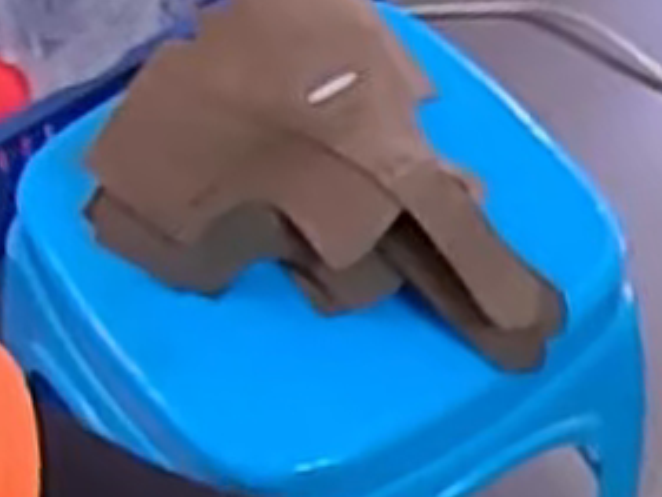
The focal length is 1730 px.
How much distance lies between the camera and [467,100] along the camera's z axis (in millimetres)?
1009

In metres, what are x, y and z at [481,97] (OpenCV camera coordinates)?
(0.088, -0.088, 1.015)

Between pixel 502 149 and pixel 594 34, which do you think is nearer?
pixel 502 149

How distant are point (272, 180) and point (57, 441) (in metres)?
0.38

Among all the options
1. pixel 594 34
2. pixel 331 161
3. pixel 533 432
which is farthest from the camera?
pixel 594 34

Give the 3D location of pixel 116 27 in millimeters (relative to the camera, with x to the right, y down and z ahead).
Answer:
(-207, -213, 1671)

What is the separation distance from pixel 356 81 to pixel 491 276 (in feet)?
0.40

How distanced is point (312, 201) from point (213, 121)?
6.3cm

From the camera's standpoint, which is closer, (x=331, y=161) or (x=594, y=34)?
(x=331, y=161)

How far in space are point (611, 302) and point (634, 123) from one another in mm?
844

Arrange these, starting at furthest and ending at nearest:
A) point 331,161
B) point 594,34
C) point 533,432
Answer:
point 594,34, point 533,432, point 331,161

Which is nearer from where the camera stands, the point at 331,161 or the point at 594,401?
the point at 331,161

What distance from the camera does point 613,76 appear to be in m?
1.81

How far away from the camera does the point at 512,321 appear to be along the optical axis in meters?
0.83

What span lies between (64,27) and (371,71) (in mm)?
811

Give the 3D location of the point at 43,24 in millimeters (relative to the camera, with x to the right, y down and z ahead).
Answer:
(-272, -212, 1641)

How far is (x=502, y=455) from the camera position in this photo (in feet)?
3.14

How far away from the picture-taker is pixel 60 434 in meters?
0.49

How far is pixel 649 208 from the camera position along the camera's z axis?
176.5 cm

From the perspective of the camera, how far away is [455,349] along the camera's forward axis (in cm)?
92.5

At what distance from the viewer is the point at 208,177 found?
34.30 inches

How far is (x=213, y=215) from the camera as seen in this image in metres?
0.88

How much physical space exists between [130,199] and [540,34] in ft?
3.32
